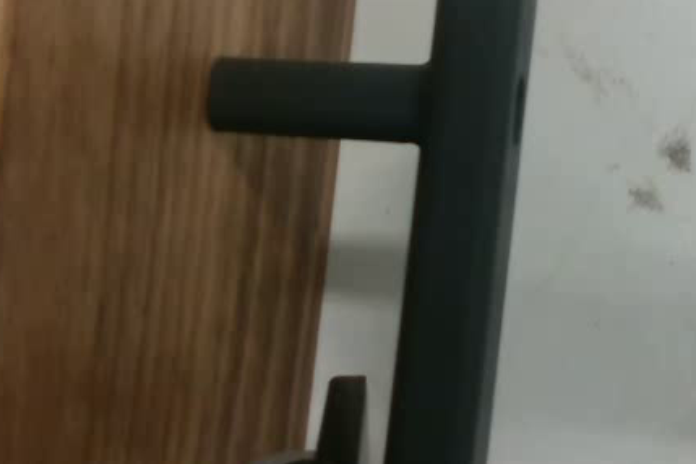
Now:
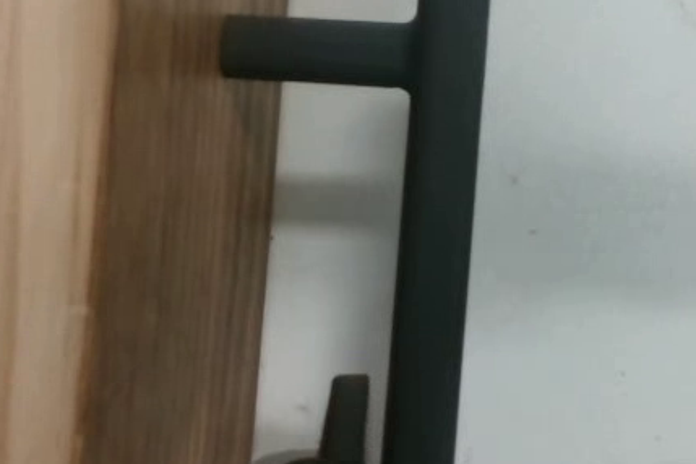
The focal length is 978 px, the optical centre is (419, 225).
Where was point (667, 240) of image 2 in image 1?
out of view
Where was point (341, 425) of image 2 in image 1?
on the gripper
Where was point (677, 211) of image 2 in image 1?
out of view
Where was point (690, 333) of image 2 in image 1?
out of view
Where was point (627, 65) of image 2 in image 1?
out of view
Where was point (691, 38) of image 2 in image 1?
out of view
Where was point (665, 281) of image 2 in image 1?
out of view
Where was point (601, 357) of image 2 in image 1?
out of view
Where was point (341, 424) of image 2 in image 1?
on the gripper
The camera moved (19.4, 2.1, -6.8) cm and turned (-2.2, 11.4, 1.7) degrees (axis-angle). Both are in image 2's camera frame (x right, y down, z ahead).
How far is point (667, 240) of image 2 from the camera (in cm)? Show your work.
Match in image 1: out of view, so can't triangulate
Depth ≈ 26.7 cm
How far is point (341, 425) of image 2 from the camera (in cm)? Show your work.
Match in image 1: it moves with the camera, so can't triangulate
Depth ≈ 15.1 cm
